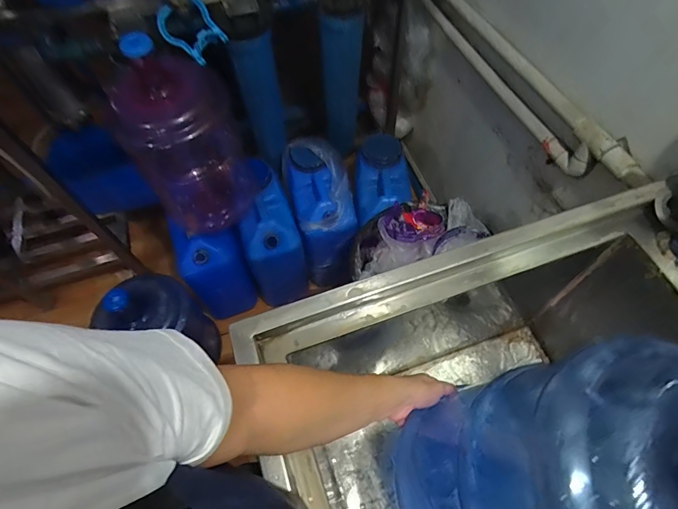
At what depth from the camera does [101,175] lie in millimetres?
1353

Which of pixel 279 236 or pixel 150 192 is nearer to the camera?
pixel 279 236

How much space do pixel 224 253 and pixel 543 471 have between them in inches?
39.02

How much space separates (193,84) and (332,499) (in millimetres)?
899

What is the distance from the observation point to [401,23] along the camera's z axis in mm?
1252

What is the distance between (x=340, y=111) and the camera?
52.26 inches

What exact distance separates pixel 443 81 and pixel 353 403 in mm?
1275

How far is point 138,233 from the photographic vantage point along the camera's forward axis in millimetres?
1566

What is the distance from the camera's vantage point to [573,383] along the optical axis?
1.066 feet

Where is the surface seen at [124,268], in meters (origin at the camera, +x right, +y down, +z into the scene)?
(-0.842, 0.055, 1.562)

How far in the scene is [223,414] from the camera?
0.300m

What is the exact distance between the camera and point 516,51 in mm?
949

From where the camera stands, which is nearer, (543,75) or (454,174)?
(543,75)

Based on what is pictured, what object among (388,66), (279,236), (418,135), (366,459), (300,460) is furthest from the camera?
(418,135)

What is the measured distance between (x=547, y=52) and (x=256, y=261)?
88.4cm

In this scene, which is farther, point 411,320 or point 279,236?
point 279,236

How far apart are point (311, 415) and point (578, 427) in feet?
0.765

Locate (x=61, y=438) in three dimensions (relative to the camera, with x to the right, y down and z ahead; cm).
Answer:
(-11.7, 7.8, 16.8)

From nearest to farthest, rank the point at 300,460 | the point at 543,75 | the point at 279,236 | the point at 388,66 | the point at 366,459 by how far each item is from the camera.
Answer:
the point at 300,460 < the point at 366,459 < the point at 543,75 < the point at 279,236 < the point at 388,66

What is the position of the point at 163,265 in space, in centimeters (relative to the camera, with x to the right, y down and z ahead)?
(-70.6, 4.4, 160.2)

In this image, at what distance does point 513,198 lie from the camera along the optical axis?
1.150 metres

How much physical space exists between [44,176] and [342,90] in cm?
87.7

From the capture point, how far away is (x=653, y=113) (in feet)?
2.252
